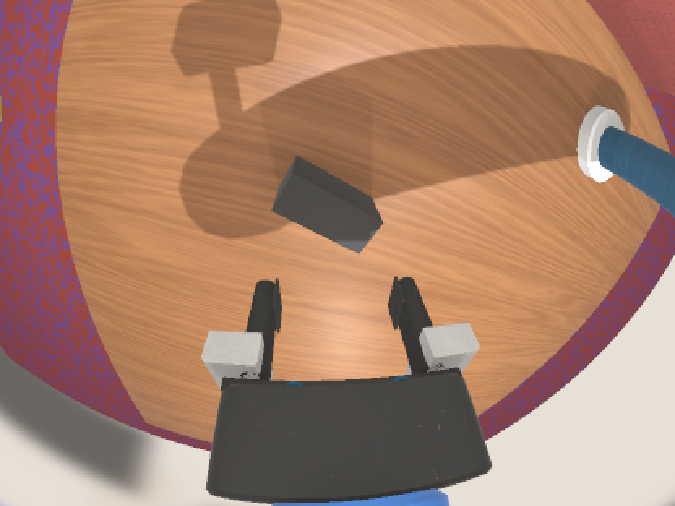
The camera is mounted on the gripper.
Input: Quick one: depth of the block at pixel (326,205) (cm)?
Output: approx. 18.4 centimetres
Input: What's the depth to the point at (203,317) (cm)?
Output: approx. 30.6 centimetres
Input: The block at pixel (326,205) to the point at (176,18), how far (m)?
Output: approx. 0.197 metres
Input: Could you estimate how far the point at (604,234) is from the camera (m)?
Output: approx. 0.283 metres
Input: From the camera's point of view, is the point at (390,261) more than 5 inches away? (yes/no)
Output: yes
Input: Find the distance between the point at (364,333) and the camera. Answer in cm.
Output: approx. 33.8 centimetres
